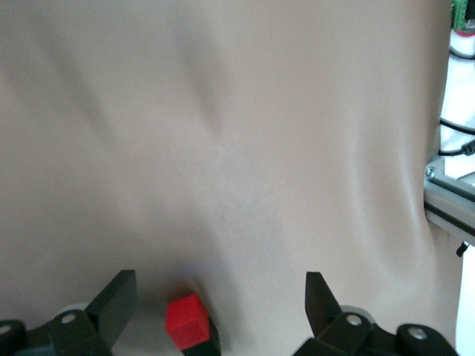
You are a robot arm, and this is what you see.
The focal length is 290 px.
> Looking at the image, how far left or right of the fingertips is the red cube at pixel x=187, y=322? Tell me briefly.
Maybe 43 millimeters left.
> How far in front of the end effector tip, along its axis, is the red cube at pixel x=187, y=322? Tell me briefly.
Close to 116 millimeters.
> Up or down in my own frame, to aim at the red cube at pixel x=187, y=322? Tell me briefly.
Direction: down.
